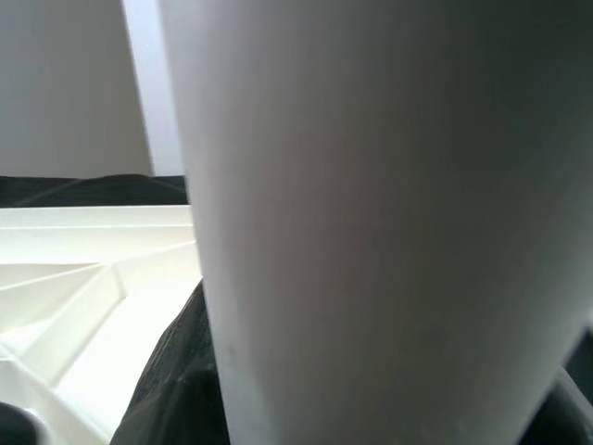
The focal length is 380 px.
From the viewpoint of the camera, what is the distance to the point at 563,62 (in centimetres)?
4.2

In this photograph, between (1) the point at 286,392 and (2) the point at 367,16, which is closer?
(2) the point at 367,16

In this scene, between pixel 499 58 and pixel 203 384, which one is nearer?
pixel 499 58

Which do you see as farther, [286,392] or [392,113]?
[286,392]

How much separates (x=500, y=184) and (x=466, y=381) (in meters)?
0.034

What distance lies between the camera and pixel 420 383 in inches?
2.41

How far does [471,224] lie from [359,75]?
0.080 ft

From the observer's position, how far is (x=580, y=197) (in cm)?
4.9

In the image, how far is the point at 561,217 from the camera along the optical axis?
0.050 meters

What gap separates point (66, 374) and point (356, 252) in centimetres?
22.9

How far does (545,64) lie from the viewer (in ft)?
0.139

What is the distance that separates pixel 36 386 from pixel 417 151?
24.3cm

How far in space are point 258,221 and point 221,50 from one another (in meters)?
0.023

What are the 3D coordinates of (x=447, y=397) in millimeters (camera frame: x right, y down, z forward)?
(26, 31, 63)

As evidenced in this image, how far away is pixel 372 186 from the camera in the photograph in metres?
0.048

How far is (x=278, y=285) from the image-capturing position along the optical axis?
5.8 centimetres

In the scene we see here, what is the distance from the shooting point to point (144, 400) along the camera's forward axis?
6.1cm

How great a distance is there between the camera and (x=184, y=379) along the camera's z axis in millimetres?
62

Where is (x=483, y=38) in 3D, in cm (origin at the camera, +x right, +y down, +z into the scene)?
(2.1, -2.0, 4.2)

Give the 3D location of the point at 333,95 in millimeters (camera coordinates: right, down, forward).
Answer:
(5, -15, 46)
